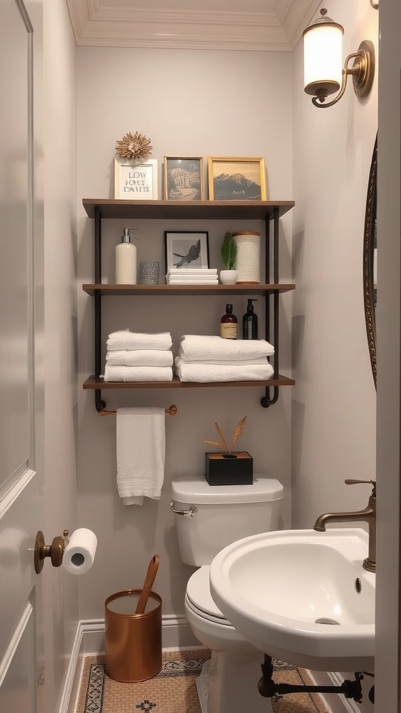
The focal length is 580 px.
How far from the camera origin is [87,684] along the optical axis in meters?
2.16

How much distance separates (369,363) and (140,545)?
1.30 metres

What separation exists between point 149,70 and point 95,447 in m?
1.55

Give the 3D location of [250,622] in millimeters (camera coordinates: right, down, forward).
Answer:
(103, 541, 1187)

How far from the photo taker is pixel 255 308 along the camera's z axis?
2447mm

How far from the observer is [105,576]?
2400 mm

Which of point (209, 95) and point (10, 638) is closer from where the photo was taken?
point (10, 638)

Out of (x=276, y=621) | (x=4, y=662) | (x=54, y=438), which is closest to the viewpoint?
(x=4, y=662)

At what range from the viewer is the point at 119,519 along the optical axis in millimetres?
2406

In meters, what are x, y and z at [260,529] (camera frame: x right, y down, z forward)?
(0.23, 0.66, 2.24)

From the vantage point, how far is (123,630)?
2.15 metres

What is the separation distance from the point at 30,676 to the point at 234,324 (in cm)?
156

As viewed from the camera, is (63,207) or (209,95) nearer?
(63,207)

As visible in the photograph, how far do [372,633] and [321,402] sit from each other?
1021 mm

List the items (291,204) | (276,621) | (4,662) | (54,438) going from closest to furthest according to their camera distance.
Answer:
(4,662)
(276,621)
(54,438)
(291,204)

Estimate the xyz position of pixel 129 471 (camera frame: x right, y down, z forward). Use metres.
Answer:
(-0.27, 0.45, 2.27)

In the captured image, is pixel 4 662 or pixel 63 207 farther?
pixel 63 207

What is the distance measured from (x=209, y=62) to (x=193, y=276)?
3.01 ft

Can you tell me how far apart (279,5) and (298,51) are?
179 millimetres

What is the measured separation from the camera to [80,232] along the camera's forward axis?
7.73 feet

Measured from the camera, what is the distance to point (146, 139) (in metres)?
2.33

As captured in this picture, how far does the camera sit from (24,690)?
2.75 ft

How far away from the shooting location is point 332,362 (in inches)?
76.7
